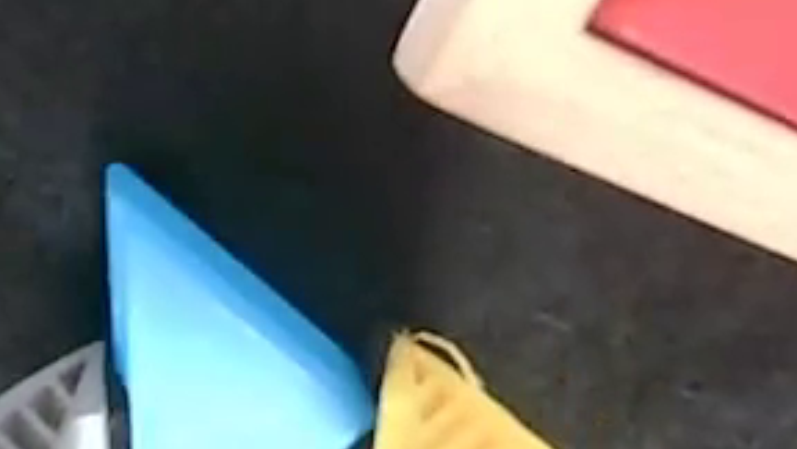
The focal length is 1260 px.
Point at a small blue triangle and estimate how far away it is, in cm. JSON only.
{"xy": [244, 400], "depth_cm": 10.7}
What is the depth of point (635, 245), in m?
0.111
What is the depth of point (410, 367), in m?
0.112
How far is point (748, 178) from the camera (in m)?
0.106
